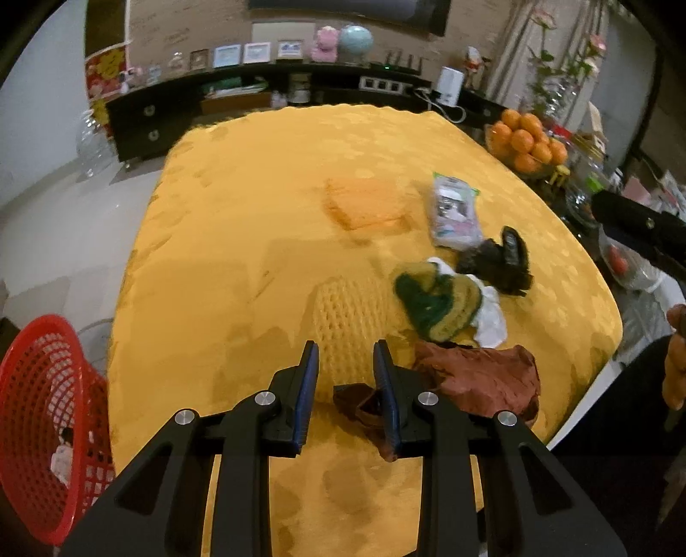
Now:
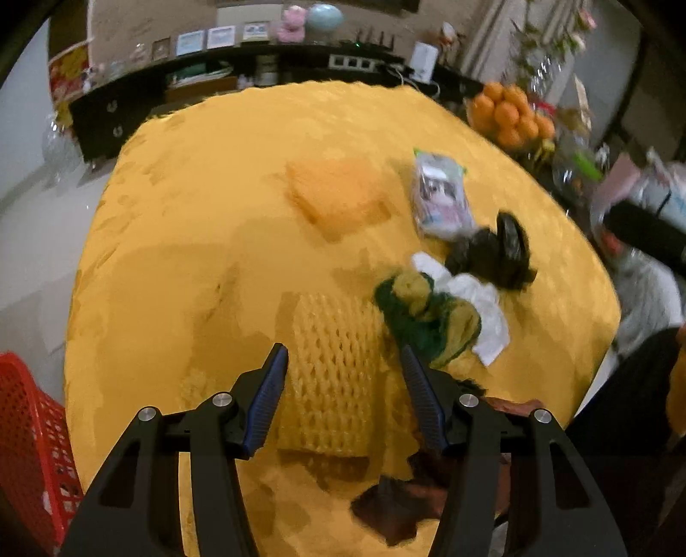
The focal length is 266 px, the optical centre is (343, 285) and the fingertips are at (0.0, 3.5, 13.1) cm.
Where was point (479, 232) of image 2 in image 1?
[485, 243]
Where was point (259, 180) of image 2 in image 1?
[299, 192]
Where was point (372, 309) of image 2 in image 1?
[390, 300]
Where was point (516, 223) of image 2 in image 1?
[517, 236]
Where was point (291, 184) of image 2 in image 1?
[329, 197]
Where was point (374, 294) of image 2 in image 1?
[393, 288]
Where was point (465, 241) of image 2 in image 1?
[472, 250]
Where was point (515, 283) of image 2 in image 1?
[514, 287]
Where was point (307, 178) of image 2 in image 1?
[342, 193]
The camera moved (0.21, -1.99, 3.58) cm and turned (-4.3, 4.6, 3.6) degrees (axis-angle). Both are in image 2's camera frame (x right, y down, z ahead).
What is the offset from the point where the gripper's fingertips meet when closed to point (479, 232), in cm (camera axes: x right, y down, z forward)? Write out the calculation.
Same point in image 1: (485, 243)
Lens distortion: too large to triangulate
Depth by eye ≈ 17.5 cm
Right of the camera ≈ 10.0 cm
Down from the camera ≈ -4.0 cm
Offset = (right, down, depth) - fingertips = (10.0, -4.0, 17.5) - (0.0, 3.5, 13.1) = (10.0, -7.5, 4.4) cm
Between the fingers? no
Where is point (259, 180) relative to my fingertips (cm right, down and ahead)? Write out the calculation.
Same point in image 1: (299, 192)
Lens distortion: too large to triangulate
Depth by eye ≈ 21.7 cm
Right of the camera ≈ -7.5 cm
Down from the camera ≈ -9.4 cm
Offset = (right, down, depth) - fingertips = (-7.5, -9.4, 21.7) - (0.0, 3.5, 13.1) = (-7.5, -12.9, 8.6) cm
Between the fingers? no
